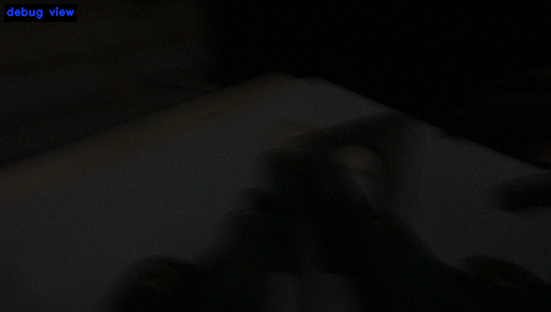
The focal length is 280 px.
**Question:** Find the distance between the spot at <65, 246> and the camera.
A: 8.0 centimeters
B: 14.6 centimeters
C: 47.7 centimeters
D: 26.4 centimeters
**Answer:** D

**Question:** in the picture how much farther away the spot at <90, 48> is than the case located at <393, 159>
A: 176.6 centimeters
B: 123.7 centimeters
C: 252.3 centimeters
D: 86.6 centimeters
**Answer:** B

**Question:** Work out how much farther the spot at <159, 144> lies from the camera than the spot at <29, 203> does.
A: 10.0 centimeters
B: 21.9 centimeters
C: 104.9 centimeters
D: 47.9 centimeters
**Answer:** A

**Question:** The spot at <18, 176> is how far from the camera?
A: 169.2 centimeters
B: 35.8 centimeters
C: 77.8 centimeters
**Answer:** B

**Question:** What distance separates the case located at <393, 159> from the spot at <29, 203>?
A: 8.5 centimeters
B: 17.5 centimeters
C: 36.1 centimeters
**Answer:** C

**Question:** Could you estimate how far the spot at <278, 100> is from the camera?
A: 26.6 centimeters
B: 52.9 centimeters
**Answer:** B

